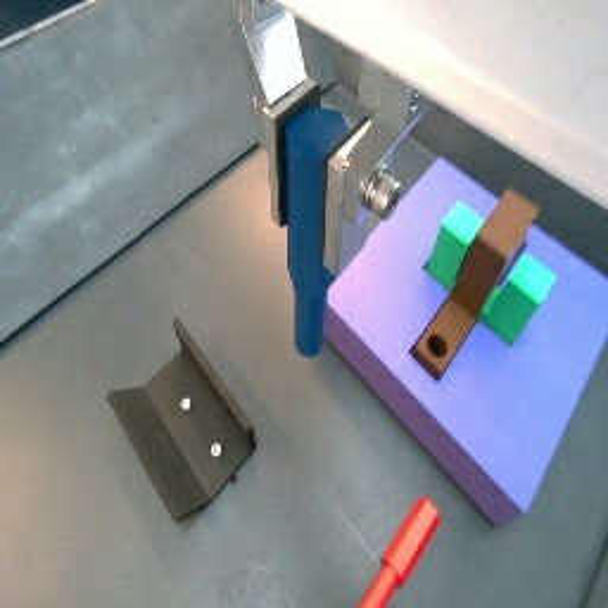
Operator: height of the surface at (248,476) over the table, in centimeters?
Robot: It's 0.0cm up.
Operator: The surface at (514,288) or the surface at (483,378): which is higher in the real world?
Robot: The surface at (514,288) is higher.
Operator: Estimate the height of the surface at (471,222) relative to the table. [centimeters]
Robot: It's 10.8cm up.
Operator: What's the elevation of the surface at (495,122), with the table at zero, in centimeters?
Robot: It's 32.7cm up.
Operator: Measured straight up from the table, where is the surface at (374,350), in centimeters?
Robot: It's 5.3cm up.
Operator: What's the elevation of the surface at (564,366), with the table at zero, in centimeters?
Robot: It's 5.3cm up.
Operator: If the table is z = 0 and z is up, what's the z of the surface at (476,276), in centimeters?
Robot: It's 10.0cm up.
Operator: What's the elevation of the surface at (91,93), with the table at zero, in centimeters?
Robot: Its height is 10.2cm.
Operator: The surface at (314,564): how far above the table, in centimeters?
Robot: Its height is 0.0cm.
